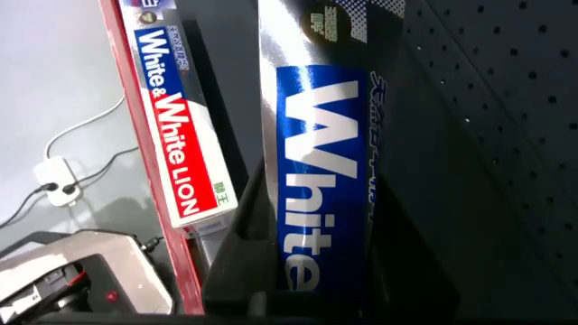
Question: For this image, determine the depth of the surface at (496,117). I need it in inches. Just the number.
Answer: 11

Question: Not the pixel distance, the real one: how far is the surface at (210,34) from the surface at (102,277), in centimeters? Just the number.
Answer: 85

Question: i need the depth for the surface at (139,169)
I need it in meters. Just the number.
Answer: 1.12

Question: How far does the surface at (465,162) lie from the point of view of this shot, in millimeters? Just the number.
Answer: 305

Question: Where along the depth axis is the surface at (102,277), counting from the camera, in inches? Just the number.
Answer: 34

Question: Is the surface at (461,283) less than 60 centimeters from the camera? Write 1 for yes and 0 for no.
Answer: 1

